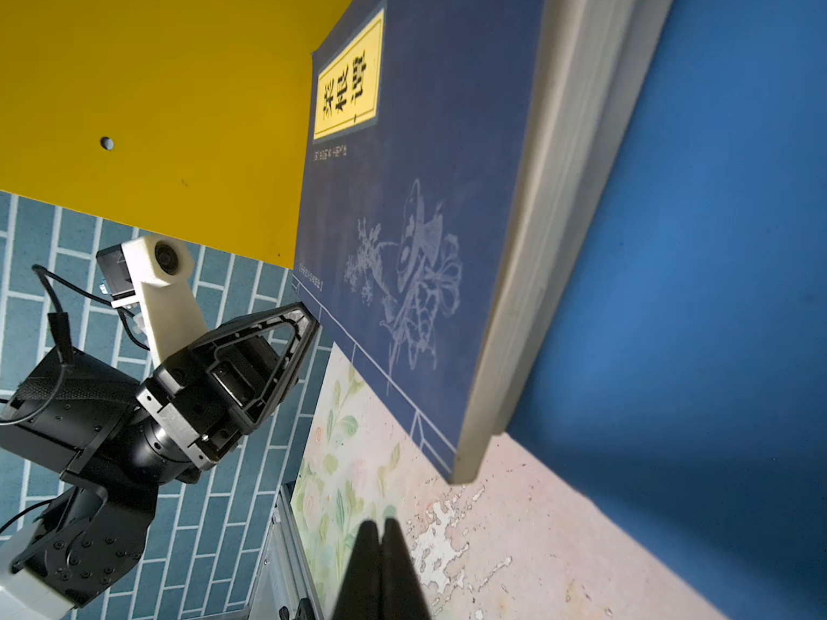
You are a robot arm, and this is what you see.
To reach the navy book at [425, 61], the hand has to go right.
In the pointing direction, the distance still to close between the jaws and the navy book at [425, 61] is 6.6cm.
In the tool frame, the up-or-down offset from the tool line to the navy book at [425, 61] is 10.5cm up.
